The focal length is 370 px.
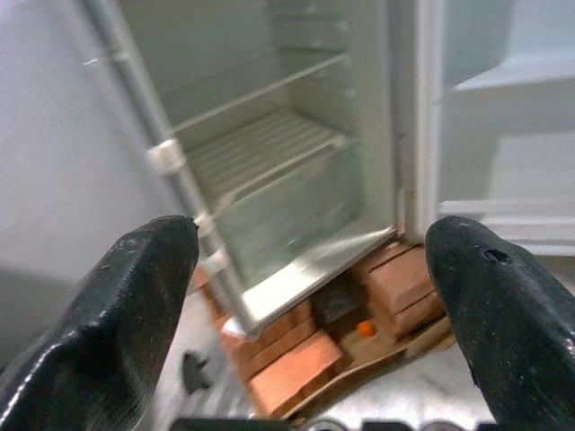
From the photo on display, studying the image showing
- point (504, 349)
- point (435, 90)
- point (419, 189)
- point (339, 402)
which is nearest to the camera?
point (504, 349)

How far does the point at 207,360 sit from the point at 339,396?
0.368m

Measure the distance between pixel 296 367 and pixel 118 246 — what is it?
83.2cm

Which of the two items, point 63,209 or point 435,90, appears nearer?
point 435,90

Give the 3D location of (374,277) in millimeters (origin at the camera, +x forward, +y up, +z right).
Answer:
(816, -138, 190)

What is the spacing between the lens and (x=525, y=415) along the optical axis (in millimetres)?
64

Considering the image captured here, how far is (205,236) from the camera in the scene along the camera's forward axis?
1.885 ft

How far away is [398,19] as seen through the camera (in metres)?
0.570

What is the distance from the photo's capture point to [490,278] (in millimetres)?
72

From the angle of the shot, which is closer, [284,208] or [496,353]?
[496,353]

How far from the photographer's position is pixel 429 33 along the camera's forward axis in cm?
51.3

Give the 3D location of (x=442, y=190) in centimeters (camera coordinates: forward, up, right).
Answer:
(68.2, 4.5, 28.6)

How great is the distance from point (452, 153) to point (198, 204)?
44.0cm

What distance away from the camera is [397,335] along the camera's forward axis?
0.844 meters

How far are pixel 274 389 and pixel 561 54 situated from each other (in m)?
0.796

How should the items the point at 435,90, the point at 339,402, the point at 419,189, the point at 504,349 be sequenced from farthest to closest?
1. the point at 339,402
2. the point at 419,189
3. the point at 435,90
4. the point at 504,349

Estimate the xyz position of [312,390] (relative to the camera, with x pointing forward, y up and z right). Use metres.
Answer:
(0.812, -0.388, 0.052)

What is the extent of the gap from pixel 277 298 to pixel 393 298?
0.818 feet

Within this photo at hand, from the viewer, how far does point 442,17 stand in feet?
1.640

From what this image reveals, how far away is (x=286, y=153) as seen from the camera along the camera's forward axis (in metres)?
0.766

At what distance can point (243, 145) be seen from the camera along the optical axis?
0.838m

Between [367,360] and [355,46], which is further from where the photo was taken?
[367,360]

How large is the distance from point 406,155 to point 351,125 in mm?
143
